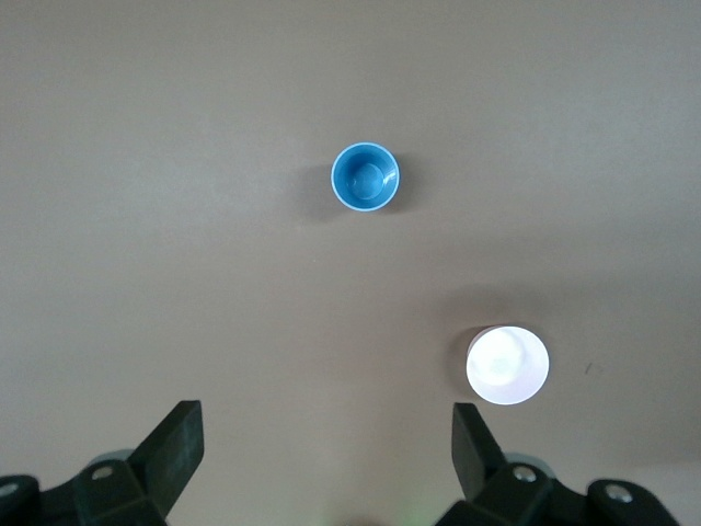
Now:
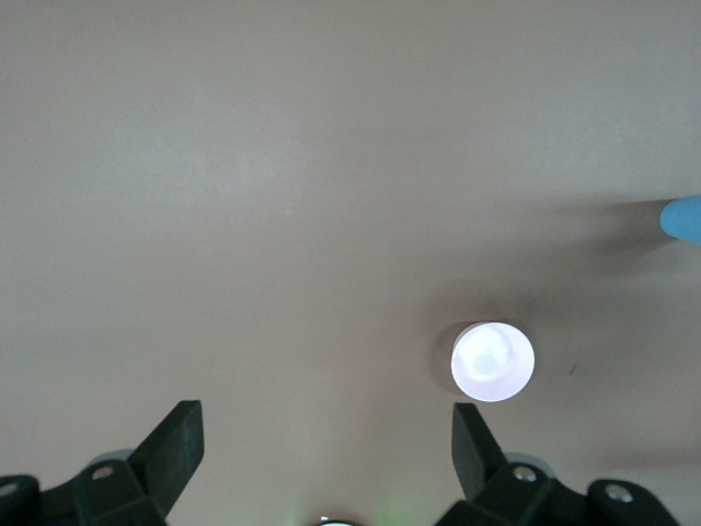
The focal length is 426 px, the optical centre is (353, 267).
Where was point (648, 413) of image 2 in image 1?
[667, 410]
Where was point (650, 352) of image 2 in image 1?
[664, 348]
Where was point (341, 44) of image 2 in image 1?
[342, 63]
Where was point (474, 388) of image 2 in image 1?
[490, 392]
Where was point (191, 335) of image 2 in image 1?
[210, 352]
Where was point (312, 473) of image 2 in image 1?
[334, 483]
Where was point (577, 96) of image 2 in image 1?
[577, 100]
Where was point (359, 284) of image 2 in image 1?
[372, 294]
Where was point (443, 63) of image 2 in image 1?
[442, 75]
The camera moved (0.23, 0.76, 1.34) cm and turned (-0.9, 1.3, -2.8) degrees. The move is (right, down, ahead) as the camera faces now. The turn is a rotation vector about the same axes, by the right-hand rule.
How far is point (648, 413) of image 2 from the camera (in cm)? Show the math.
Match in image 1: (667, 410)
Lens distortion: small
Corrected for the turn = (667, 410) rotated by (0.9, -1.3, 2.8) degrees = (644, 415)
Shift in x = 644 - 648 = -4 px, too small to triangulate
Estimated depth ~ 65.1 cm
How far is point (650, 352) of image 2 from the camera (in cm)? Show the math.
Match in image 1: (664, 348)
Lens distortion: small
Corrected for the turn = (664, 348) rotated by (0.9, -1.3, 2.8) degrees = (644, 354)
Shift in x = 644 - 650 = -6 px, too small to triangulate
Estimated depth ~ 63.6 cm
